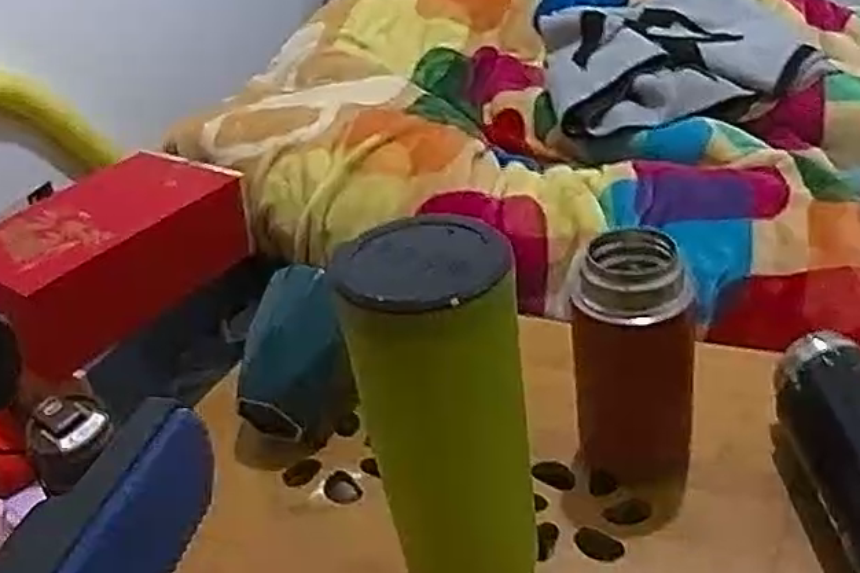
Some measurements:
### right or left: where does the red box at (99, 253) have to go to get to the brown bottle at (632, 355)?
Right

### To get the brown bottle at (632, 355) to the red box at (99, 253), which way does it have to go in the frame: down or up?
Up

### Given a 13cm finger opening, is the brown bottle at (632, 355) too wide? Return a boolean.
False

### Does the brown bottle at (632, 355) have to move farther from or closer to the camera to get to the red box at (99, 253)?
Farther

